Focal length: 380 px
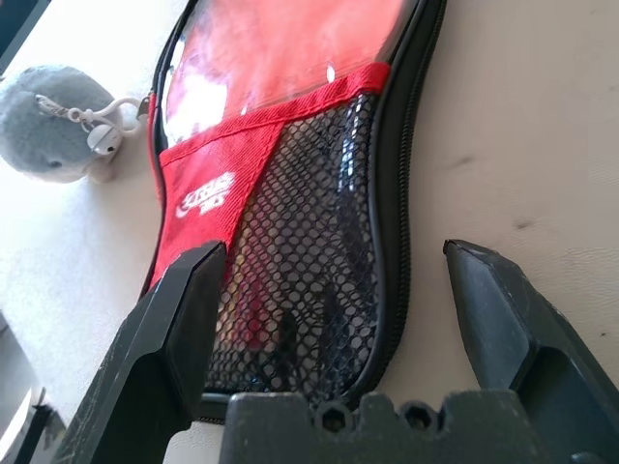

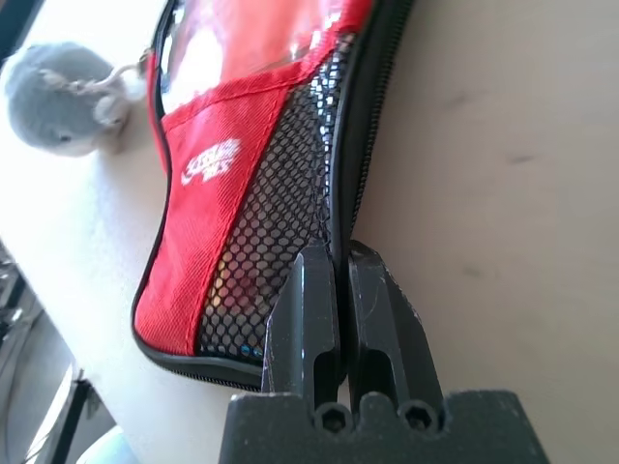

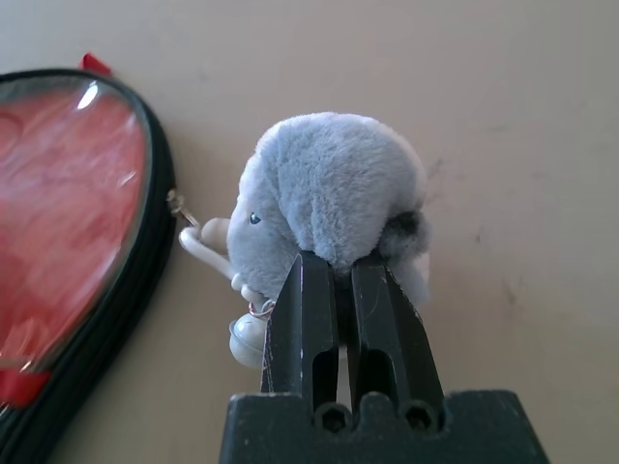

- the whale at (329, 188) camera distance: 10.6 cm
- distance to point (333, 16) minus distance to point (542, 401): 10.8 cm
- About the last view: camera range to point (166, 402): 15.9 cm
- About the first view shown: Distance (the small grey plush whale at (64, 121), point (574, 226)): 26.0 cm
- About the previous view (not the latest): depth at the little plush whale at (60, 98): 22.6 cm
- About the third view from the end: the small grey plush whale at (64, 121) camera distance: 22.7 cm
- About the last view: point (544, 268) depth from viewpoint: 15.5 cm
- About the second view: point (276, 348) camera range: 8.0 cm
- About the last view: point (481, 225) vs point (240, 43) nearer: point (481, 225)
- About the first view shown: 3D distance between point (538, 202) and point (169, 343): 11.3 cm
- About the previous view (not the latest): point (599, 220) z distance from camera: 10.8 cm
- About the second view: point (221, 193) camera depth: 14.4 cm
